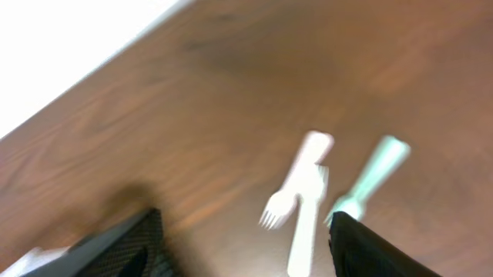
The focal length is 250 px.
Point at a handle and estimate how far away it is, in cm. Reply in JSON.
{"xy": [302, 247], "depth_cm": 35.6}
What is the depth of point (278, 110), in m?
0.399
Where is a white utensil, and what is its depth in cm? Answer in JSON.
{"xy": [313, 189], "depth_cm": 36.8}
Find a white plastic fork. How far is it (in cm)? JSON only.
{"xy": [317, 143], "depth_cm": 37.8}
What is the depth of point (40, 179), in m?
0.452
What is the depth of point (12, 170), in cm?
46.6
